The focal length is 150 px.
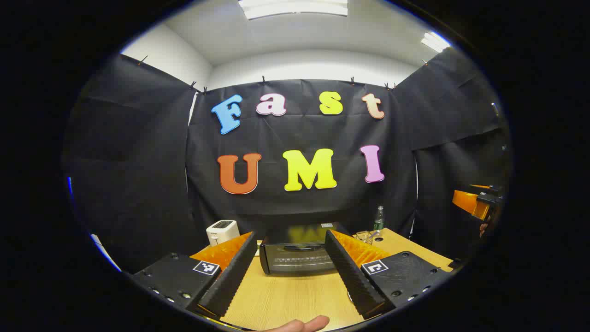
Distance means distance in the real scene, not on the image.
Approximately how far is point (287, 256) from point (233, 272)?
16.11 inches

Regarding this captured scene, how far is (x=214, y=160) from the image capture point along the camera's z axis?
2.951 ft

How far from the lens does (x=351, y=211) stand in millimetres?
854

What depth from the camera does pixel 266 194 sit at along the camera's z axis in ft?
2.853

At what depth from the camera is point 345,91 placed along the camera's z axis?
3.251 feet

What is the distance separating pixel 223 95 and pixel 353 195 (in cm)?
128.0

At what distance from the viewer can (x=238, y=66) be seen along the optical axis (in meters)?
1.090

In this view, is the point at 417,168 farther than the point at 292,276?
Yes

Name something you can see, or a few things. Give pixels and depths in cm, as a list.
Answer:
- small white square tag [205, 267]: 5.8 cm

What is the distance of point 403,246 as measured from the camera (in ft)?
1.468

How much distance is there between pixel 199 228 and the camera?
82.4 cm

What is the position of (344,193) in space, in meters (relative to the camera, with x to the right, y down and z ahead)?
(0.319, 0.168, 0.867)

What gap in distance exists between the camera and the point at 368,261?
2.91 inches

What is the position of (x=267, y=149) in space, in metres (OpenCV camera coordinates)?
(-0.160, -0.144, 0.913)

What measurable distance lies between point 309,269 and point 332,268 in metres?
0.081

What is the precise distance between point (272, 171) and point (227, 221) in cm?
43.0

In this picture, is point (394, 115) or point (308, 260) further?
point (394, 115)

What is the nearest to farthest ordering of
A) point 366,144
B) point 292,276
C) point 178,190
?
1. point 292,276
2. point 178,190
3. point 366,144
